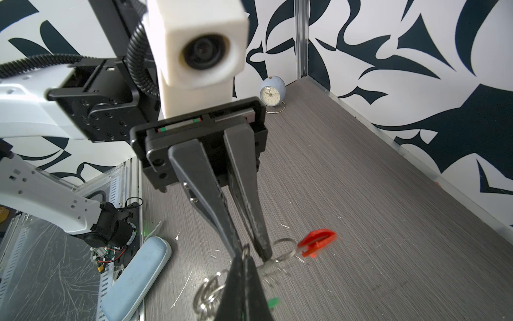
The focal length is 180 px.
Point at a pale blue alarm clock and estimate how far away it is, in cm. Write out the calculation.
Position in the image: (273, 85)
Endpoints: (259, 94), (284, 94)
Span in the image = 284 - 259 = 25 px
True span ≈ 8.3 cm
Distance = focal length × true span / span in the image = 180 × 8.3 / 25 = 59.8 cm
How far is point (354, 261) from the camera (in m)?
0.36
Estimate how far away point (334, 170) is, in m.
0.47
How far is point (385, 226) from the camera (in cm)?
37.5
